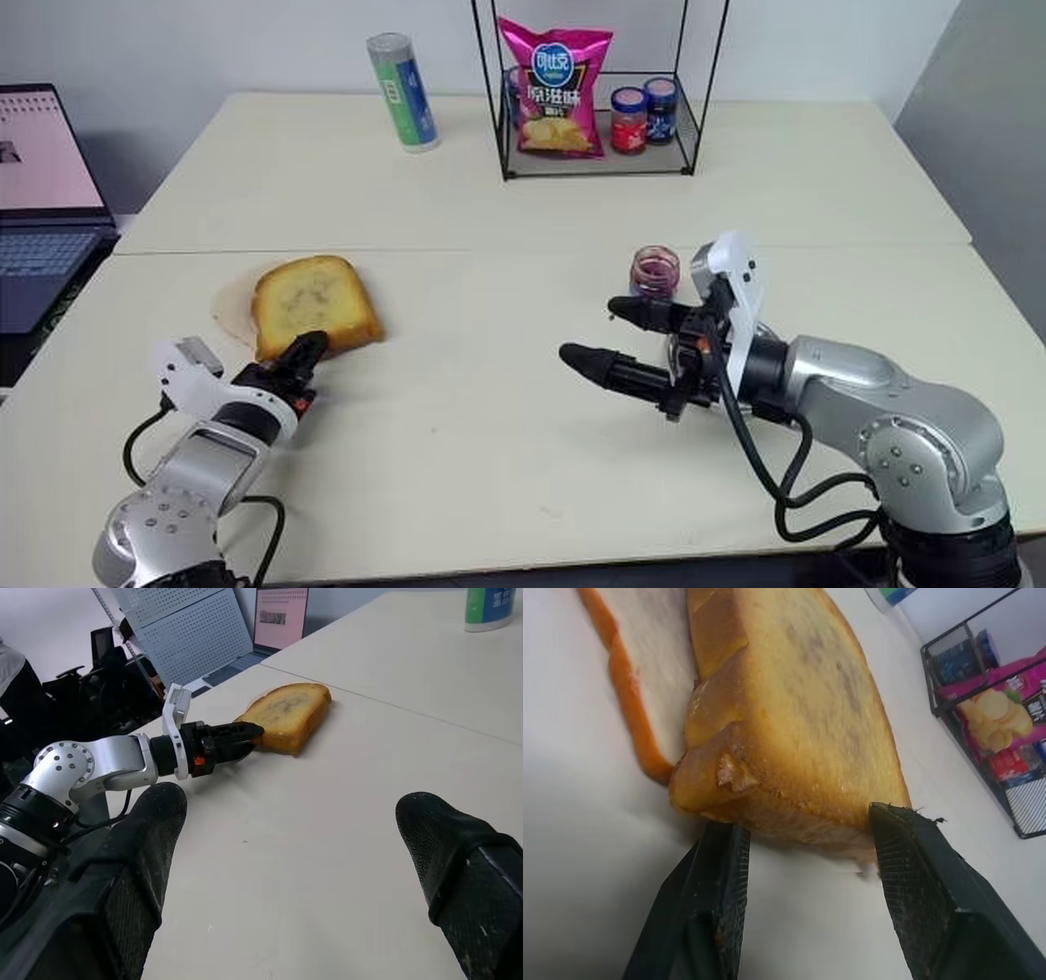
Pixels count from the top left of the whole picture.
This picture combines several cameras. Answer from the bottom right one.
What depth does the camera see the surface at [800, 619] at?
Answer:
5.0 inches
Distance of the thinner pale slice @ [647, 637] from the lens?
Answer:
3.9 inches
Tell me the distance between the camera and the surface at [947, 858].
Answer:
2.7 inches
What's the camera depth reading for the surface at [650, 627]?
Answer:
4.0 inches
